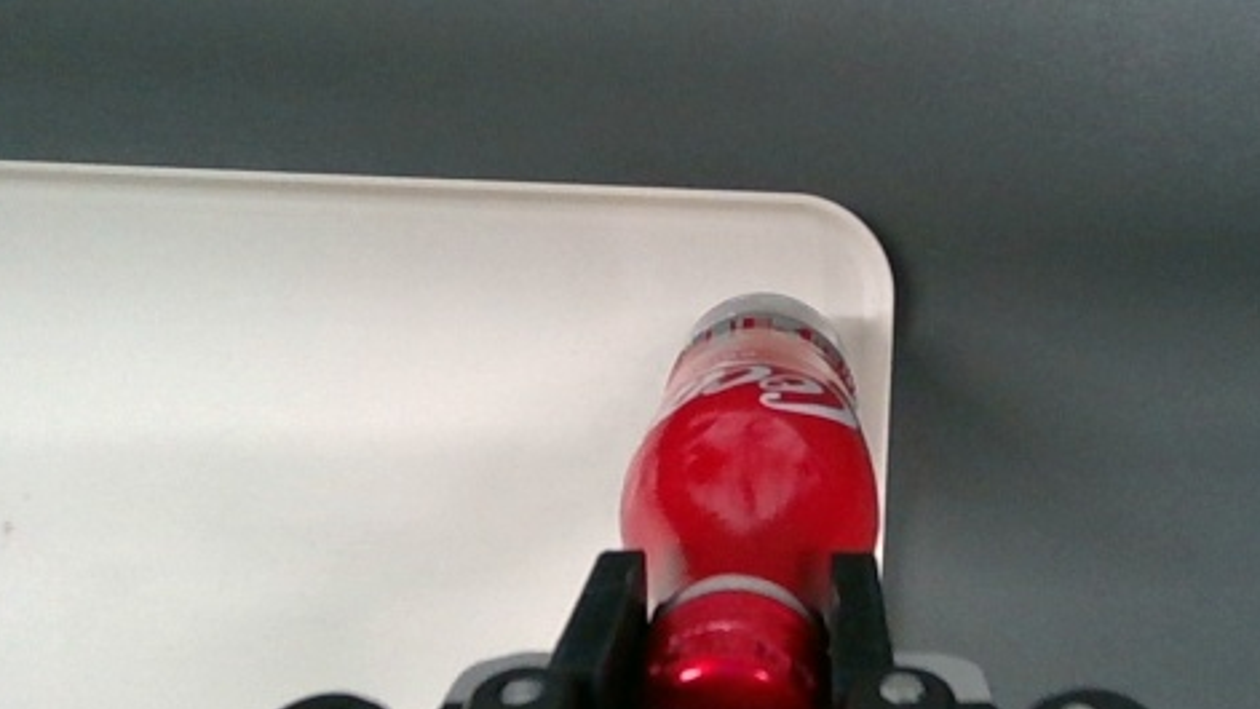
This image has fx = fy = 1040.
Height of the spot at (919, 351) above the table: 0.000m
